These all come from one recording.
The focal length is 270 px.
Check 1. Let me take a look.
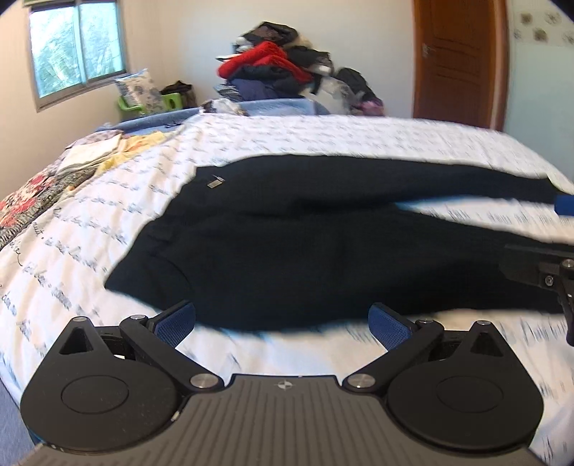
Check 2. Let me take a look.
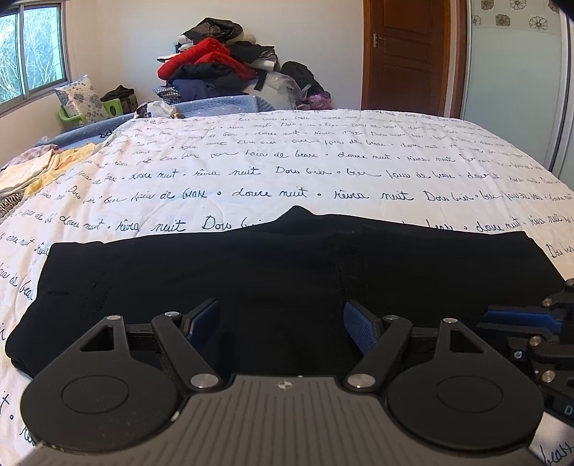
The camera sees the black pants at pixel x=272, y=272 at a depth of 21 cm.
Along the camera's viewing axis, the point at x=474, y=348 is 7 cm out.
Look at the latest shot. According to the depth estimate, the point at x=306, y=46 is 204 cm from the camera.
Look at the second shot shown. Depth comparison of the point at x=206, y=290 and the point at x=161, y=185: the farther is the point at x=161, y=185.
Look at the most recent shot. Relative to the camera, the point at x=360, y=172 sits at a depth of 38 cm.
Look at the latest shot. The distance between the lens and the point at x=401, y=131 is 55 cm.
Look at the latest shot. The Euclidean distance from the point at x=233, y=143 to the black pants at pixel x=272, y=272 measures 36 cm.
